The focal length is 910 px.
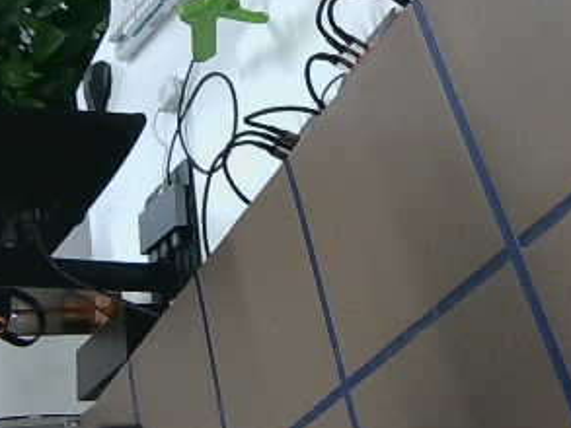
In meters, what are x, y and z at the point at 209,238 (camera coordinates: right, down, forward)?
(-0.100, 0.031, 1.217)

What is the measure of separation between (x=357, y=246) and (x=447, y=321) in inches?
5.29

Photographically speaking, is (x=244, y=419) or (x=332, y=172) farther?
(x=244, y=419)

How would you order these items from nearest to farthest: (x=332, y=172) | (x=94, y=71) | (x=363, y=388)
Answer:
(x=363, y=388) < (x=332, y=172) < (x=94, y=71)

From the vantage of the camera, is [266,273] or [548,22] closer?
[548,22]

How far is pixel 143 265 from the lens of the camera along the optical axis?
50.36 inches

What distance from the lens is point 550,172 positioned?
1.949 feet

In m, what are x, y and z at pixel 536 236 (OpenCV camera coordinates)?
(0.169, 0.015, 0.604)

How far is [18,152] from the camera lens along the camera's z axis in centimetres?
107.8

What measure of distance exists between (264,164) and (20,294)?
538 mm

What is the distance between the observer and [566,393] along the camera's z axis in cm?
57.9

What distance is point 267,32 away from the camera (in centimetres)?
112.2

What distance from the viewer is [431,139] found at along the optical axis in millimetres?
706

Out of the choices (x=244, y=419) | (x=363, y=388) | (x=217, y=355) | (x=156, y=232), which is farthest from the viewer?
(x=156, y=232)

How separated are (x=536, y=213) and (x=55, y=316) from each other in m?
0.979

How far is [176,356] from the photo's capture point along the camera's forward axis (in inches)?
44.10

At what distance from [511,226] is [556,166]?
0.058 metres

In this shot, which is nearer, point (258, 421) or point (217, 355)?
point (258, 421)

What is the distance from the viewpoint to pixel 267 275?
3.057ft

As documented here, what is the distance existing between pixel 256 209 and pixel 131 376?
399 mm

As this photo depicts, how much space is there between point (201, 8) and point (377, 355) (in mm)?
494

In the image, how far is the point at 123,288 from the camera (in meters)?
1.261

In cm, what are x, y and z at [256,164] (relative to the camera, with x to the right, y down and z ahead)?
(-3.4, -5.9, 107.5)
